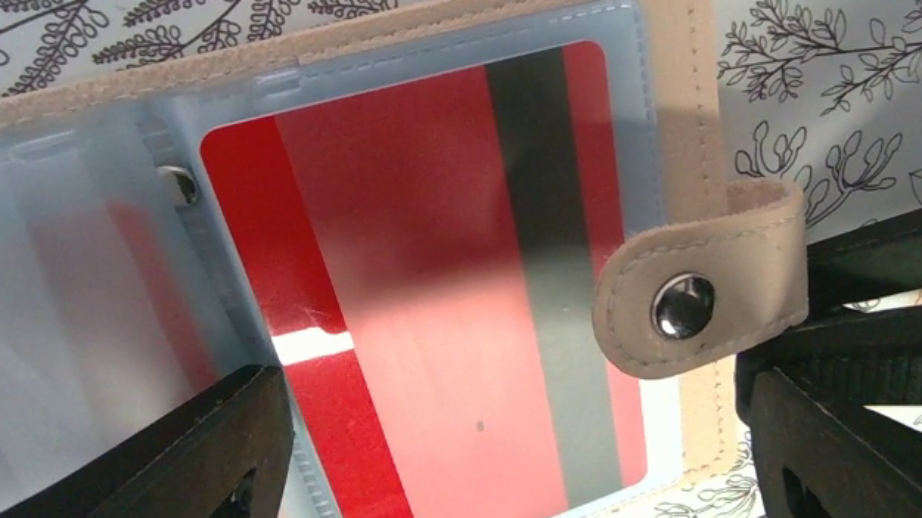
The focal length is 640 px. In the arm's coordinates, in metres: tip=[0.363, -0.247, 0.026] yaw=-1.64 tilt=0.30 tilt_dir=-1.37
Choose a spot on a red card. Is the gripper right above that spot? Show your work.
Red card: at (415, 194)
Going straight down, the gripper lands at: (509, 367)
Offset right in the image ≈ -0.012 m
Offset up in the image ≈ 0.031 m
Image right, in the arm's axes = (cos(yaw), sin(yaw)) = (cos(-1.64), sin(-1.64)) = (-0.069, -0.998)
Image up, in the arm's axes = (-sin(yaw), cos(yaw)) = (0.998, -0.069)
Move = offset right × image right + offset up × image up = -0.012 × (-0.069, -0.998) + 0.031 × (0.998, -0.069) = (0.032, 0.010) m
New position = tip + move = (0.363, -0.247) + (0.032, 0.010) = (0.395, -0.237) m
Length of the move = √(0.032² + 0.010²) = 0.034 m
Lined up (within 0.02 m)? 0.034 ≥ 0.02, so no
